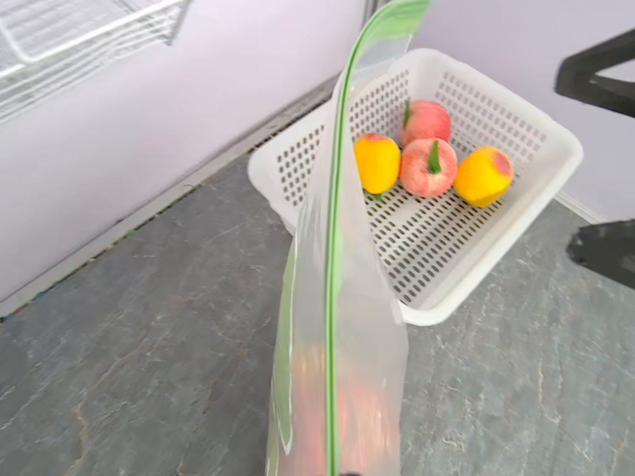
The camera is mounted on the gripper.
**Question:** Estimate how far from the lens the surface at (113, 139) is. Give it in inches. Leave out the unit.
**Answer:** 19.7

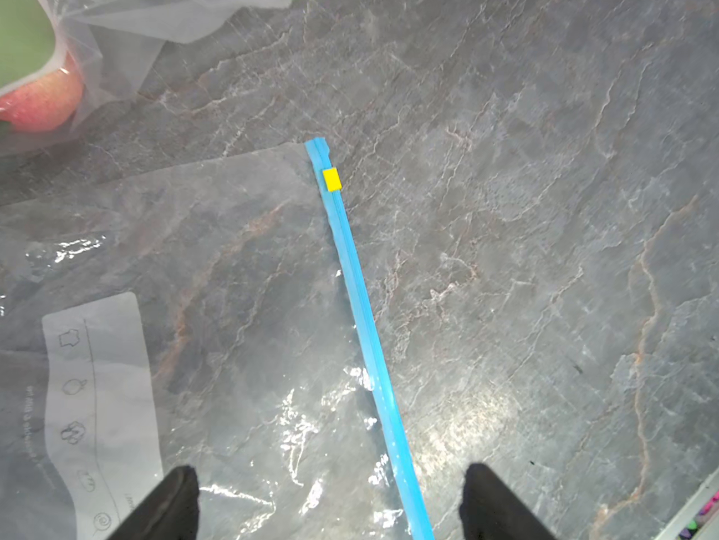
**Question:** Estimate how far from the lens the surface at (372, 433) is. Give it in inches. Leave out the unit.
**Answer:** 8.9

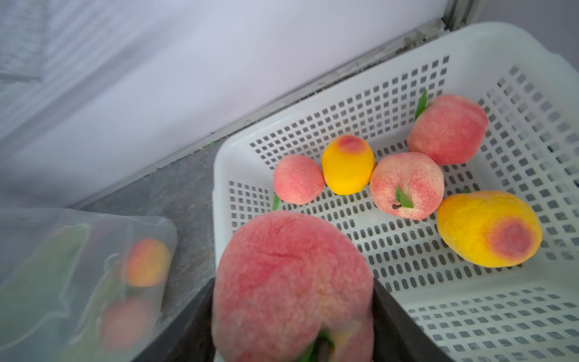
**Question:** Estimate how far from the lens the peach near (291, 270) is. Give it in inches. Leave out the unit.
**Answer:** 2.8

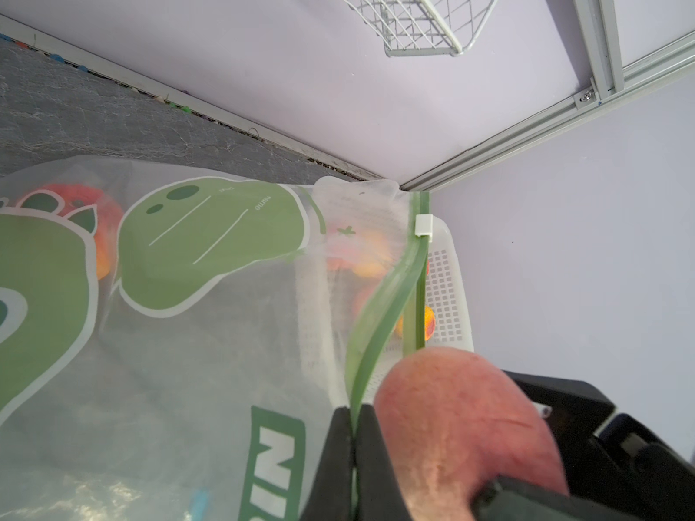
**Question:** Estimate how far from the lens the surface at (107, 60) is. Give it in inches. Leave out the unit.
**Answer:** 12.4

